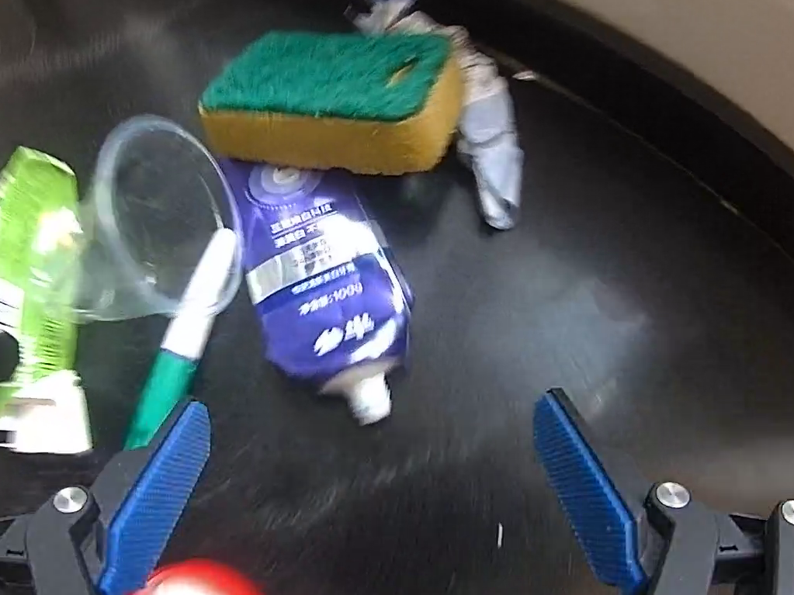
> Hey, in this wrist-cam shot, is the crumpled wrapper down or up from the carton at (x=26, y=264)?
up
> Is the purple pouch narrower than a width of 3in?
yes
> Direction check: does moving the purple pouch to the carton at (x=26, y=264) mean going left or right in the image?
left
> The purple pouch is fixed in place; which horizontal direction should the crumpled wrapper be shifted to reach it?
left
